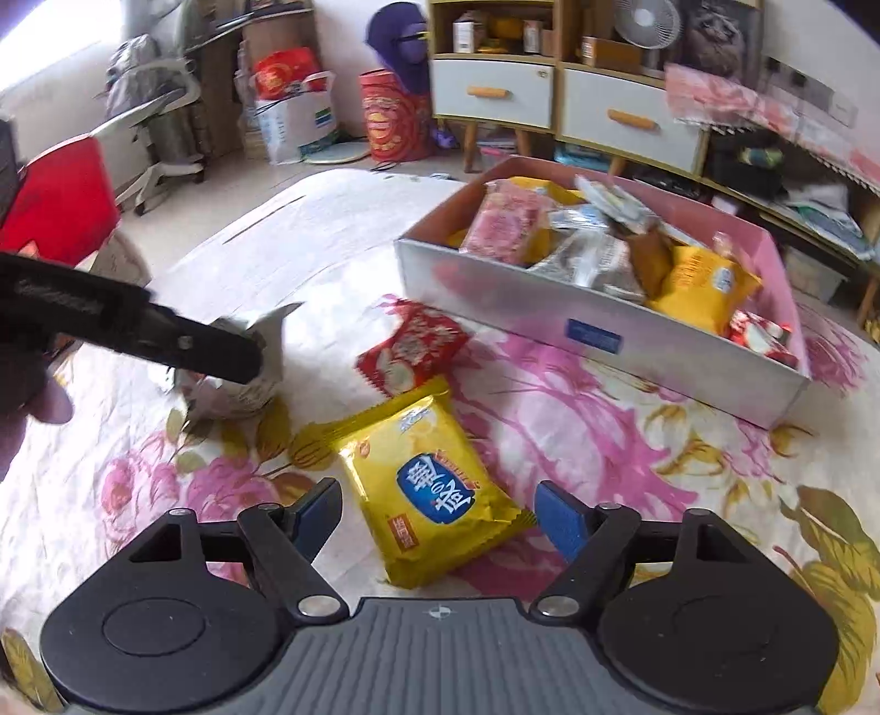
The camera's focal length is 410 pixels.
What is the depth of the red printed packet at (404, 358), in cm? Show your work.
Physical size ≈ 5.3 cm
Opposite edges: (381, 391), (439, 311)
Size in the image = √((439 - 381)² + (391 - 311)²) = 99 px
Depth = focal length × physical size / size in the image = 410 × 5.3 / 99 = 21.9 cm
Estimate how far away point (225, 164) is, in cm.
160.3
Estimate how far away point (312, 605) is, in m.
0.056
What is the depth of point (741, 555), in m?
0.065
